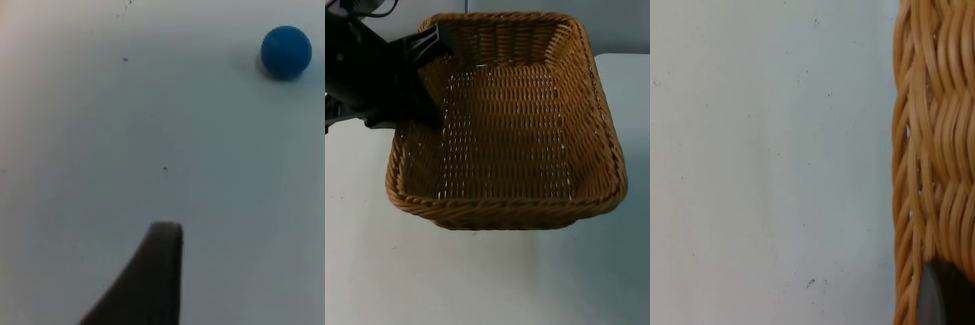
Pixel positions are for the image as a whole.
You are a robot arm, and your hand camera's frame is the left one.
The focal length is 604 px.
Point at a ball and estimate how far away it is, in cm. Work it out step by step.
Location: (285, 54)
Edge pixels: (286, 25), (286, 81)
Size in the image = 81 - 25 = 56 px
Real size ≈ 4.6 cm
Distance = focal length · real size / size in the image = 604 · 4.6 / 56 = 49.6 cm
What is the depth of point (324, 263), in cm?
40.9
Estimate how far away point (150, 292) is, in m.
0.09
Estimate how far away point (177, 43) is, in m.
0.53
